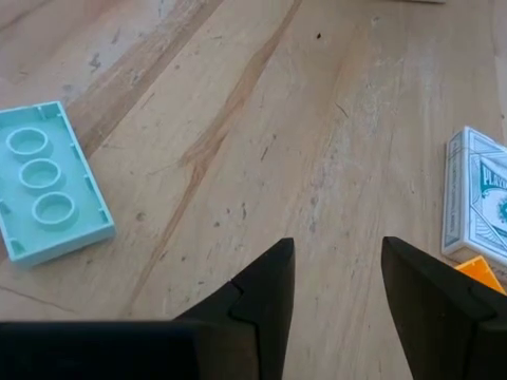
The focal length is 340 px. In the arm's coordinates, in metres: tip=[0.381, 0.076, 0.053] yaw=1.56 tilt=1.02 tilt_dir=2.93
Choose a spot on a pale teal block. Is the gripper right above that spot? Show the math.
Pale teal block: at (36, 181)
Going straight down, the gripper lands at: (292, 299)
Gap right in the picture ≈ -0.105 m
Gap up in the picture ≈ 0.030 m
Picture right, in the arm's axes = (cos(yaw), sin(yaw)) = (cos(1.56), sin(1.56)) = (0.011, 1.000)
Picture up, in the arm's axes = (-sin(yaw), cos(yaw)) = (-1.000, 0.011)
Move = gap right × picture right + gap up × picture up = -0.105 × (0.011, 1.000) + 0.030 × (-1.000, 0.011) = (-0.031, -0.105) m
New position = tip + move = (0.381, 0.076) + (-0.031, -0.105) = (0.350, -0.029) m
Distance to move = √((-0.031)² + (-0.105)²) = 0.109 m
Lined up (within 0.02 m)? 0.109 ≥ 0.02, so no
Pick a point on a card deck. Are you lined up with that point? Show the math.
Card deck: at (503, 207)
Going straight down, the gripper lands at: (292, 299)
Gap right in the picture ≈ 0.119 m
Gap up in the picture ≈ 0.059 m
Picture right, in the arm's axes = (cos(yaw), sin(yaw)) = (cos(1.56), sin(1.56)) = (0.011, 1.000)
Picture up, in the arm's axes = (-sin(yaw), cos(yaw)) = (-1.000, 0.011)
Move = gap right × picture right + gap up × picture up = 0.119 × (0.011, 1.000) + 0.059 × (-1.000, 0.011) = (-0.058, 0.120) m
New position = tip + move = (0.381, 0.076) + (-0.058, 0.120) = (0.323, 0.196) m
Distance to move = √((-0.058)² + 0.120²) = 0.133 m
Lined up (within 0.02 m)? 0.133 ≥ 0.02, so no
